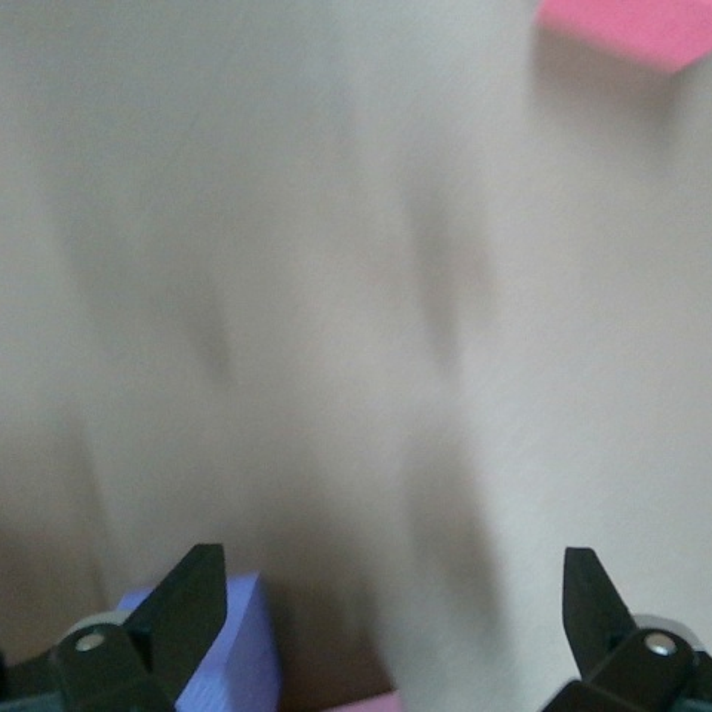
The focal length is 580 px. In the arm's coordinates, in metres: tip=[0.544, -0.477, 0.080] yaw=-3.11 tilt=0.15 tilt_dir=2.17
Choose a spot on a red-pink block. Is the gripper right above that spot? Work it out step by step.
Red-pink block: pixel (660, 33)
Spot straight below the gripper: (390, 462)
Gap right in the picture ≈ 0.100 m
Gap up in the picture ≈ 0.165 m
Picture right, in the arm's axes = (cos(yaw), sin(yaw)) = (cos(-3.11), sin(-3.11)) = (-1.000, -0.032)
Picture up, in the arm's axes = (-sin(yaw), cos(yaw)) = (0.032, -1.000)
Move = gap right * picture right + gap up * picture up = 0.100 * (-1.000, -0.032) + 0.165 * (0.032, -1.000) = (-0.095, -0.168) m
Goal = tip + move = (0.544, -0.477) + (-0.095, -0.168) = (0.449, -0.645) m
Distance to move = sqrt((-0.095)^2 + (-0.168)^2) = 0.193 m
Lined up (within 0.02 m)? 0.193 >= 0.02, so no
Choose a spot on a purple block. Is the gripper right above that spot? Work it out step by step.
Purple block: pixel (236, 678)
Spot straight below the gripper: (390, 462)
Gap right in the picture ≈ -0.059 m
Gap up in the picture ≈ -0.060 m
Picture right, in the arm's axes = (cos(yaw), sin(yaw)) = (cos(-3.11), sin(-3.11)) = (-1.000, -0.032)
Picture up, in the arm's axes = (-sin(yaw), cos(yaw)) = (0.032, -1.000)
Move = gap right * picture right + gap up * picture up = -0.059 * (-1.000, -0.032) + (-0.060) * (0.032, -1.000) = (0.057, 0.062) m
Goal = tip + move = (0.544, -0.477) + (0.057, 0.062) = (0.601, -0.415) m
Distance to move = sqrt(0.057^2 + 0.062^2) = 0.084 m
Lined up (within 0.02 m)? 0.084 >= 0.02, so no
